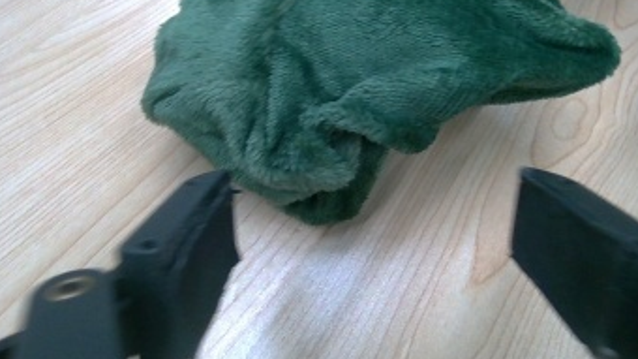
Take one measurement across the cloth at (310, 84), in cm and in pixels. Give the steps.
Physical size ≈ 14.3 cm
Opposite edges: (149, 84), (588, 84)
Apparent size = 588 - 149 = 439 px
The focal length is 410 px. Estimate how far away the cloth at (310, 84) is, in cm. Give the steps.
Depth = focal length * physical size / apparent size = 410 * 14.3 / 439 = 13.4 cm
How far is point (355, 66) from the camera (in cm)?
12.2
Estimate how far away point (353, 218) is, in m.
0.160
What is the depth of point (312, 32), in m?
0.129
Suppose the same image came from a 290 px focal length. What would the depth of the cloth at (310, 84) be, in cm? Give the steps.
Depth = focal length * physical size / apparent size = 290 * 14.3 / 439 = 9.4 cm
